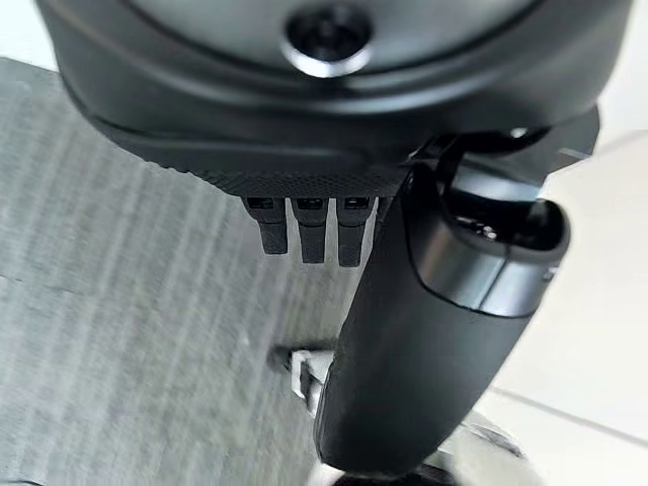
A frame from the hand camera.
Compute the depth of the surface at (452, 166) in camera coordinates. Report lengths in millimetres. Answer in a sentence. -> The surface at (452, 166) lies at roughly 60 mm from the camera.
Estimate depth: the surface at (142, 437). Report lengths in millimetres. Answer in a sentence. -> The surface at (142, 437) has a depth from the camera of 565 mm.
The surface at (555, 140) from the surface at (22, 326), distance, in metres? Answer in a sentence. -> From the surface at (555, 140) to the surface at (22, 326) it is 0.776 m.
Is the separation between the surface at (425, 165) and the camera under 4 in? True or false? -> True.
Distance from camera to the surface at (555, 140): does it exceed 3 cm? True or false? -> True.
